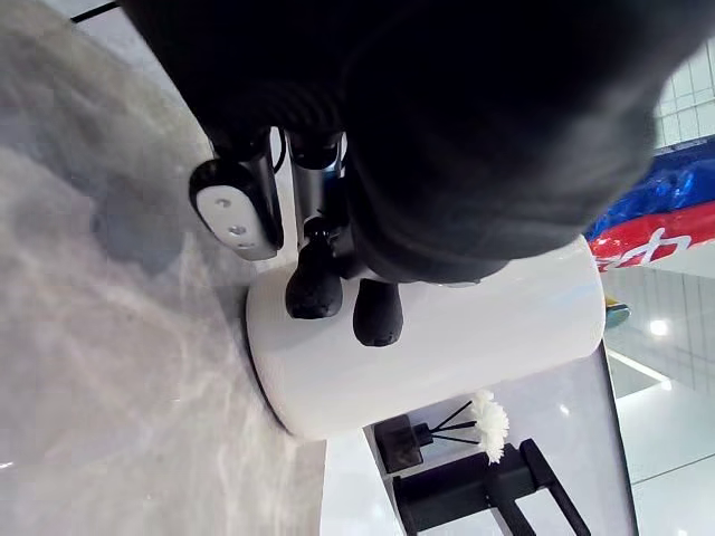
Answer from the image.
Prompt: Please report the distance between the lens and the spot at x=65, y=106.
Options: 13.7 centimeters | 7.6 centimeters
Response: 7.6 centimeters

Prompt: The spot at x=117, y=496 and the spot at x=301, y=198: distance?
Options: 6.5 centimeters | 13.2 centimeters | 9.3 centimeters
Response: 9.3 centimeters

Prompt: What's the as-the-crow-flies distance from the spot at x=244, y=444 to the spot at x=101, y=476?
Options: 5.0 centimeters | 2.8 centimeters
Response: 5.0 centimeters

